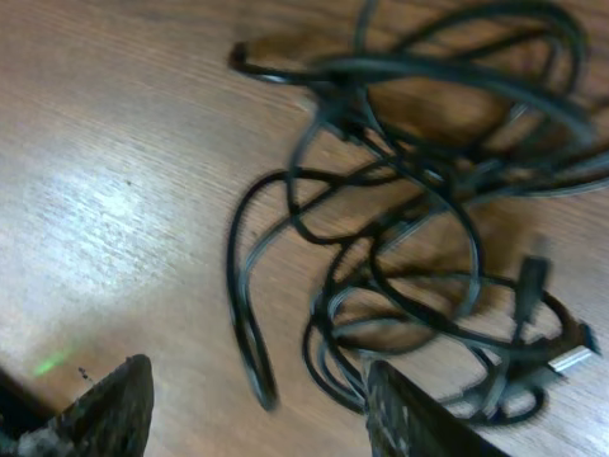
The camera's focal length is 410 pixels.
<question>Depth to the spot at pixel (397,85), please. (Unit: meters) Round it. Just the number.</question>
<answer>0.16</answer>
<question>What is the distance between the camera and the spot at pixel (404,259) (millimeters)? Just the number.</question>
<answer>177</answer>
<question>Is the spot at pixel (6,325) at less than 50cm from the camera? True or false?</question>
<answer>true</answer>
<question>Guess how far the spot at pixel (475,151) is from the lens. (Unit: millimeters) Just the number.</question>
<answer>156</answer>
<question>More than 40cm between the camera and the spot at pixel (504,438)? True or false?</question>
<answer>false</answer>
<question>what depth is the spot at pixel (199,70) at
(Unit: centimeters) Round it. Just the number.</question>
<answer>18</answer>
